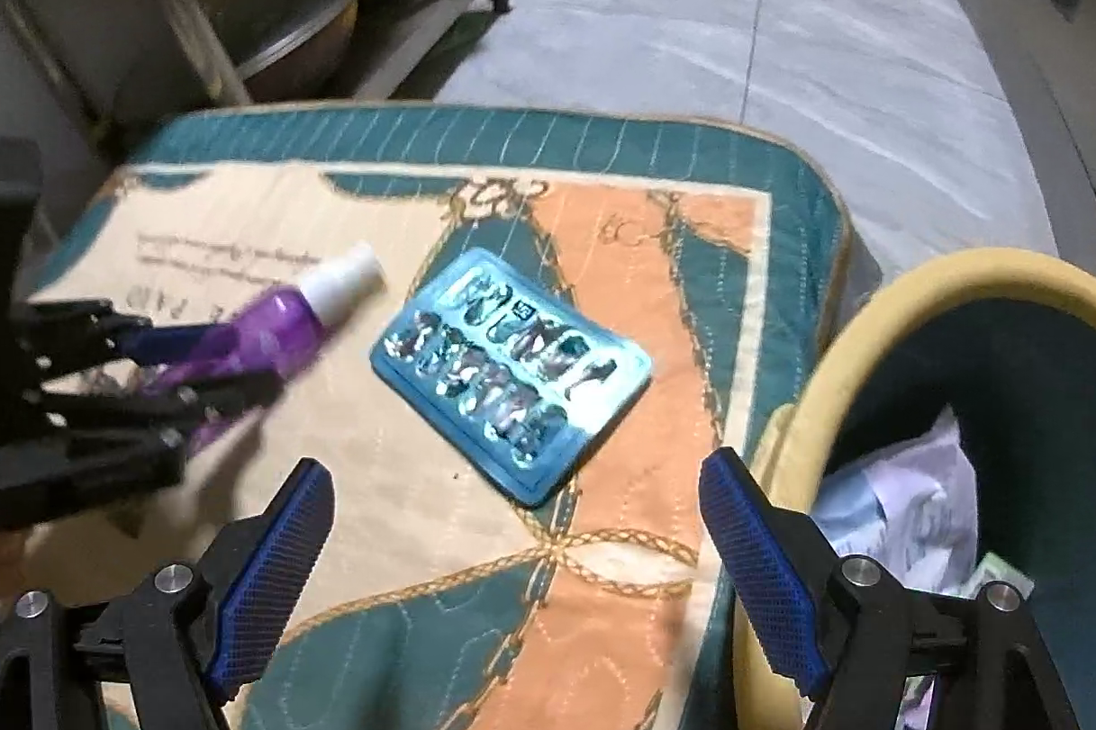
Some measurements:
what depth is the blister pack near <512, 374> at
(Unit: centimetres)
Approximately 19.9 centimetres
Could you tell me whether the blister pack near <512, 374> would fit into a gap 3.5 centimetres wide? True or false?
False
